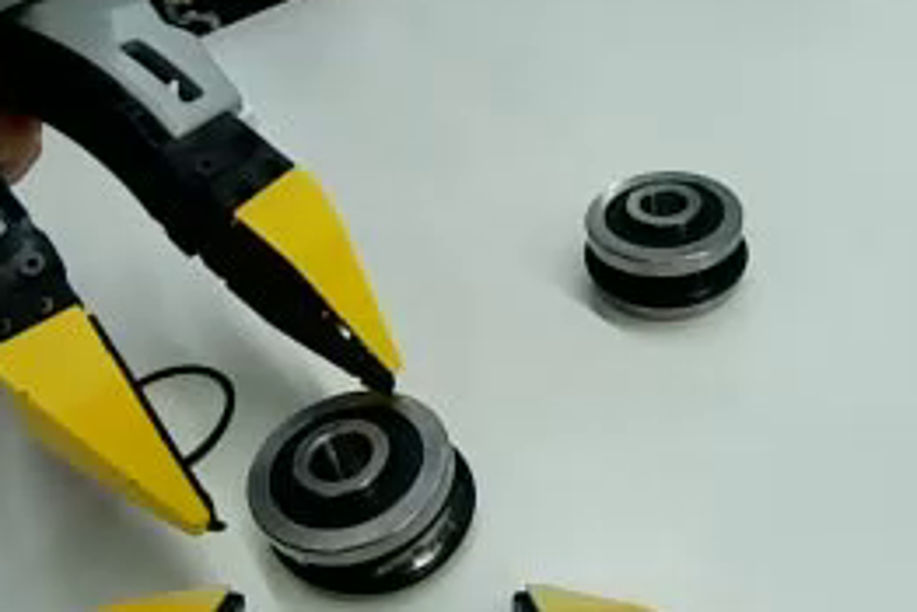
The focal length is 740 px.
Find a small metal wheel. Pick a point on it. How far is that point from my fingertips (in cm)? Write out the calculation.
Where the fingertips would meet: at (378, 587), depth ≈ 12.5 cm
Small metal wheel: at (365, 498), depth ≈ 13.0 cm
Ahead = object depth - fingertip depth = 13.0 - 12.5 = 0.5 cm
Right of the fingertips ≈ -0.2 cm
Down from the fingertips ≈ -1.6 cm
Straight-line distance = √(ahead² + right² + down²) = √(0.5² + (-0.2)² + (-1.6)²) = 1.7 cm
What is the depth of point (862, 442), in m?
0.120
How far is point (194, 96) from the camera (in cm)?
16.7
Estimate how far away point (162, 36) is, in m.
0.172
